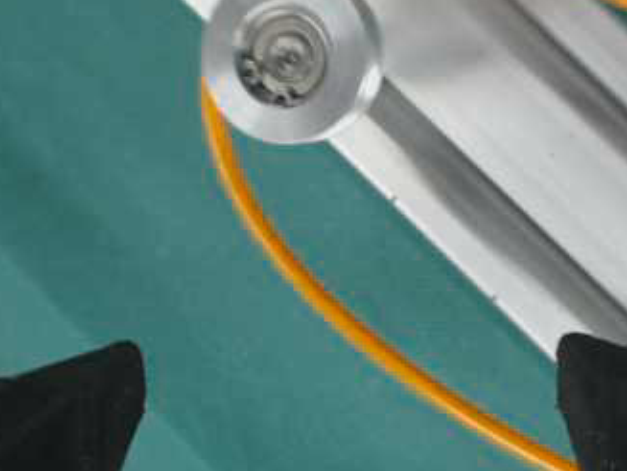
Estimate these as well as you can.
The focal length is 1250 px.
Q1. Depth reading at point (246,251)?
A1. 30.3 cm

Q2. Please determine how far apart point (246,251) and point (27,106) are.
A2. 6.7 cm

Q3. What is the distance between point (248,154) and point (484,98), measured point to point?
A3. 6.9 cm

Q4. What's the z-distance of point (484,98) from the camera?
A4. 25.3 cm

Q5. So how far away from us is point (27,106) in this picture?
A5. 31.6 cm

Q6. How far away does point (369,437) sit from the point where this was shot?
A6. 29.9 cm

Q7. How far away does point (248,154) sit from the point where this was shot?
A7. 30.0 cm

